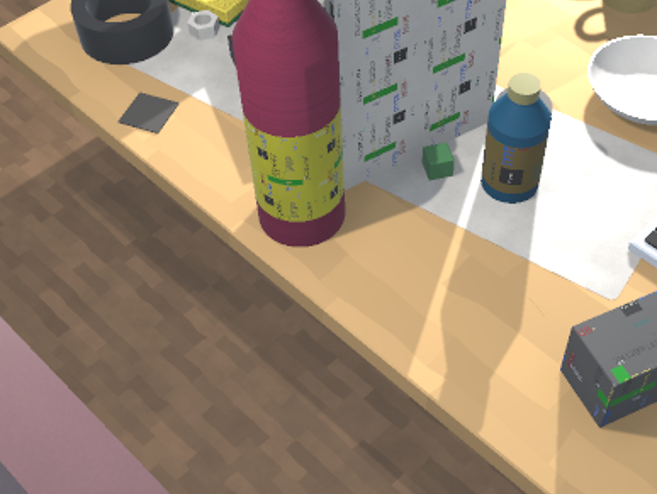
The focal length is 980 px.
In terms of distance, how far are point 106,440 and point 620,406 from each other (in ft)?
2.23

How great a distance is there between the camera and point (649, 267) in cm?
93.8

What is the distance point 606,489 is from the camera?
2.633 feet

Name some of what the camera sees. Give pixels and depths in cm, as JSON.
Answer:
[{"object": "box", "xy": [415, 5], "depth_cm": 87.5}, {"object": "bottle", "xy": [516, 141], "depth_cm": 92.3}, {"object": "nut", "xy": [202, 24], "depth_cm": 118.2}]

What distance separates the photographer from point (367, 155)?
99.1 cm

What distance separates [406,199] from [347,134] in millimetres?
100

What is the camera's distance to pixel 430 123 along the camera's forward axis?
3.312 ft

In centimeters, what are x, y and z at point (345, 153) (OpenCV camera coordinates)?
(1.7, -9.3, 97.0)

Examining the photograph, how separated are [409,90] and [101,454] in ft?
2.56

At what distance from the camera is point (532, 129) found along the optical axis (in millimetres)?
916

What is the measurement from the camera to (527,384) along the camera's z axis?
86.6 cm

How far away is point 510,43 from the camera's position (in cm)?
114.5

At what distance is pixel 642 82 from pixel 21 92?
1381 mm

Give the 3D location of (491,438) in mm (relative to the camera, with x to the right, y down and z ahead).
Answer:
(139, 164, 835)

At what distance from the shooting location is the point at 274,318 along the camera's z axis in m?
1.68
